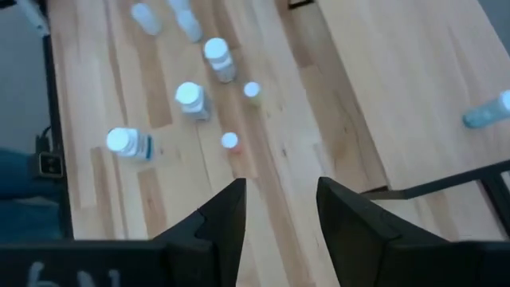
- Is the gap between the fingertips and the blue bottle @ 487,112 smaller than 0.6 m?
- Yes
